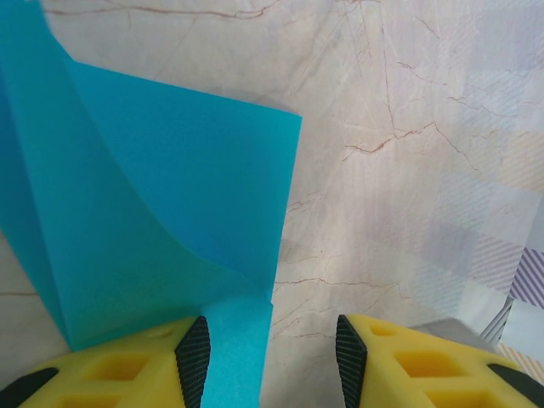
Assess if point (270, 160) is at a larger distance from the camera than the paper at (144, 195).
yes
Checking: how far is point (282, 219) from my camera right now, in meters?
It's about 0.102 m away.
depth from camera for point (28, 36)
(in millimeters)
51 mm.
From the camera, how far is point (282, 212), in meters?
It's about 0.101 m away.
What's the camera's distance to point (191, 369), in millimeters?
Depth: 80 mm.
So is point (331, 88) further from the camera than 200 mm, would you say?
no
